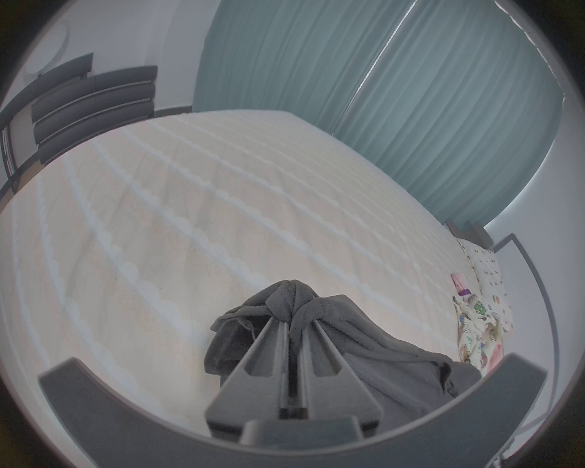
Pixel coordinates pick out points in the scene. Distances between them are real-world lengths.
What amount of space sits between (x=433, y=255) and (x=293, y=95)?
57.62 inches

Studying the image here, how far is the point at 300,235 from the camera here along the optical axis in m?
0.23

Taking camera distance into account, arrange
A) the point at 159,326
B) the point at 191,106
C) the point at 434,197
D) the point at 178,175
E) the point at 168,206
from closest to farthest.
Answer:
the point at 159,326, the point at 168,206, the point at 178,175, the point at 434,197, the point at 191,106

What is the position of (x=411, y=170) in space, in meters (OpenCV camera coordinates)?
(0.982, -0.526, 1.054)

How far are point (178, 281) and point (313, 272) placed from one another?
15.5cm

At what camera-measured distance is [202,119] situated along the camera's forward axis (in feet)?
1.23

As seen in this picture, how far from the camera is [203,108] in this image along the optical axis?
4.638 feet

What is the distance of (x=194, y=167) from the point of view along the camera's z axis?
0.23 metres

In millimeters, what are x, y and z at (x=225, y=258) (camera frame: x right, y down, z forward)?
(-72, 27, 164)

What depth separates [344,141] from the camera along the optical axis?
1.15 m

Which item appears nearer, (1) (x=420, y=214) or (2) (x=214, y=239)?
(2) (x=214, y=239)

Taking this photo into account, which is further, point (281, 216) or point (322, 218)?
point (322, 218)

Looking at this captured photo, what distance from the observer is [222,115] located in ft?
1.45

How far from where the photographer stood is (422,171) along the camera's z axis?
3.339 ft

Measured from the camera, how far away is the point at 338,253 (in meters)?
0.24

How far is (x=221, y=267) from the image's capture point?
0.16m

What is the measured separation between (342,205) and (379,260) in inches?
5.56

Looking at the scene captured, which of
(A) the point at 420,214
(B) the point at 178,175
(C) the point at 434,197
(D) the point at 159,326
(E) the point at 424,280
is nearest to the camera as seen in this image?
(D) the point at 159,326

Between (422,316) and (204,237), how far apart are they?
0.40 meters

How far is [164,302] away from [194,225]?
0.300ft

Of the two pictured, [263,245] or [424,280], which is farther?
[424,280]

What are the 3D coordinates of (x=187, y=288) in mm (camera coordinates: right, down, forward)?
(-99, 52, 128)

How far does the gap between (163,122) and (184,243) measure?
15.87 inches
